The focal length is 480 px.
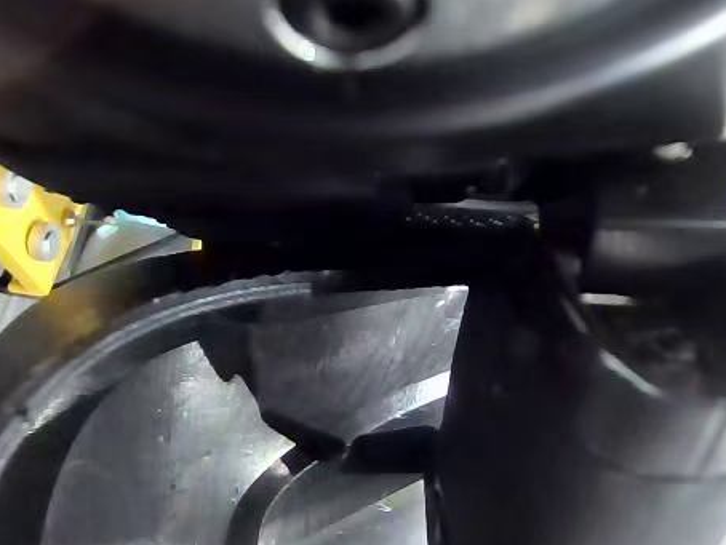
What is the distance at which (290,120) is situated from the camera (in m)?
0.054

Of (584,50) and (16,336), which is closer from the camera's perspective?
(584,50)

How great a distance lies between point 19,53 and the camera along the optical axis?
0.164ft

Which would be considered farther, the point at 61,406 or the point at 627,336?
the point at 61,406

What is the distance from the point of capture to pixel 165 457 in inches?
4.03

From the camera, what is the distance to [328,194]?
2.44 inches

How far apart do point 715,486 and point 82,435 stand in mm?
101

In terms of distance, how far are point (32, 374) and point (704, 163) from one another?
0.318 ft

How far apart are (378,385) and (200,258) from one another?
58 mm

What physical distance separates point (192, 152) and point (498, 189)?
0.123 feet

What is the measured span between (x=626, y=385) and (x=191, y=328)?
0.070 meters

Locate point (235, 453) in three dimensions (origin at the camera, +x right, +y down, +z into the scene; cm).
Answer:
(-3.2, 4.5, 11.4)

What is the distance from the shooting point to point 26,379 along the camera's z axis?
0.074 m

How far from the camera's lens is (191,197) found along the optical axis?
0.206ft

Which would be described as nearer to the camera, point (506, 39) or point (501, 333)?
point (506, 39)

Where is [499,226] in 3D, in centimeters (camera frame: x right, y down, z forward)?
(2.1, -0.7, 7.5)

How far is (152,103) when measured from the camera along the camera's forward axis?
5.3cm

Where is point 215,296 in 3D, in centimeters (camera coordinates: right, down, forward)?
(-2.6, 0.4, 8.2)

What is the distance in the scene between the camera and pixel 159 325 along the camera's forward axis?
3.24 inches

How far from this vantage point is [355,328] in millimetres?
109

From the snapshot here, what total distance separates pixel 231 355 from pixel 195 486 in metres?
0.039
